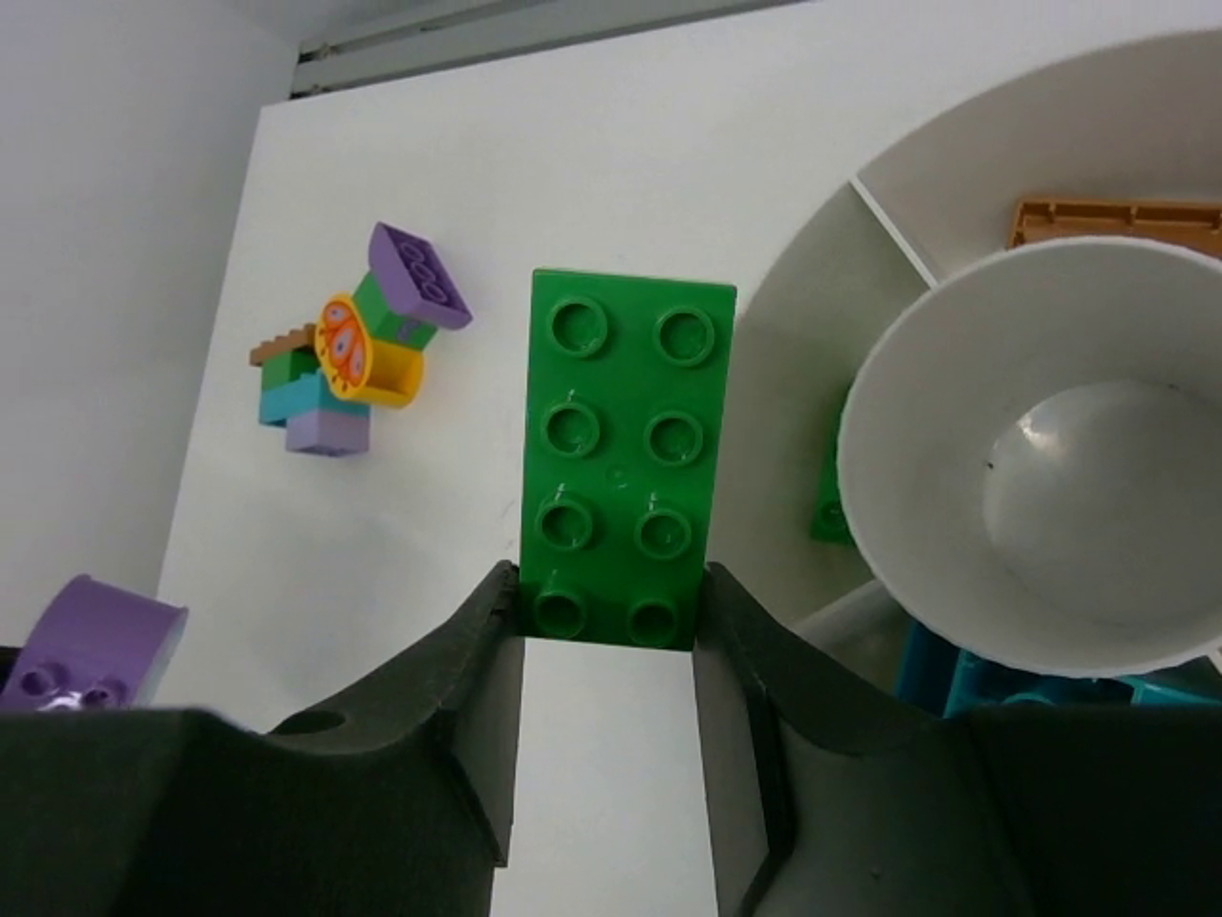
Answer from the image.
the long green brick at <631, 352> - width:
3.1 cm.
real length of the long green brick at <631, 352>:
6.1 cm.
the long green brick at <631, 352> camera depth:
11.9 cm.
